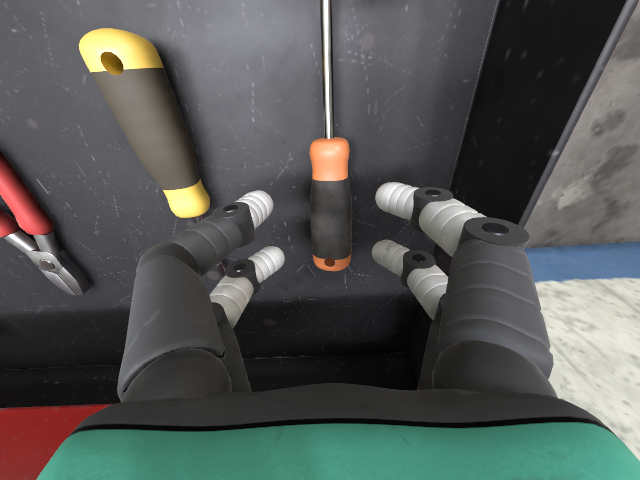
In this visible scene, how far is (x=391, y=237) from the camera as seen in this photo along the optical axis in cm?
20.5

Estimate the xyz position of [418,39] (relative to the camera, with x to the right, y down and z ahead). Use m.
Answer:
(0.056, -0.114, 0.129)

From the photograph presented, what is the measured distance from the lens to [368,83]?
141mm

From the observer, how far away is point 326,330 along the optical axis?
0.929 ft

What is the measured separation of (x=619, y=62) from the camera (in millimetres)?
629

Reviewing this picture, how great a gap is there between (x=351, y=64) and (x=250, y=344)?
31.2 cm

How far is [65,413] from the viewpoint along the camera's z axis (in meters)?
0.168

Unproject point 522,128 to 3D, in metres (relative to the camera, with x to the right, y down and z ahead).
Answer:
(0.099, -0.055, 0.112)

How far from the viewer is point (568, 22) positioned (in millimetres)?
89

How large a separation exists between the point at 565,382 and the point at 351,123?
0.833 m

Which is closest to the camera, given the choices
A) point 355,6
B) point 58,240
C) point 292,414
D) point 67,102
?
point 292,414

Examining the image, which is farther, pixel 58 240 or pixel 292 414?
pixel 58 240

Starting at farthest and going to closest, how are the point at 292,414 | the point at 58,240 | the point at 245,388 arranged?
the point at 58,240, the point at 245,388, the point at 292,414

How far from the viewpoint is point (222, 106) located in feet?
0.483

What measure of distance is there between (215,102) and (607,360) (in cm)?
101.9

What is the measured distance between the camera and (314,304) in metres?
0.256

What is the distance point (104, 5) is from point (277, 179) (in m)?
0.125

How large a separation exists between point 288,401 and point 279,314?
0.243 metres

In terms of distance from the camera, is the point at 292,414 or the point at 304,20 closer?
the point at 292,414

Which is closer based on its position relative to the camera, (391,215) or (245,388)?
(245,388)

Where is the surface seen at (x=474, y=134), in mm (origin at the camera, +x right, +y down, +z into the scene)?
(100, -68, 147)

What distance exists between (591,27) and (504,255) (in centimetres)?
9.5

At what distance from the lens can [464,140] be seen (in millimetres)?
158
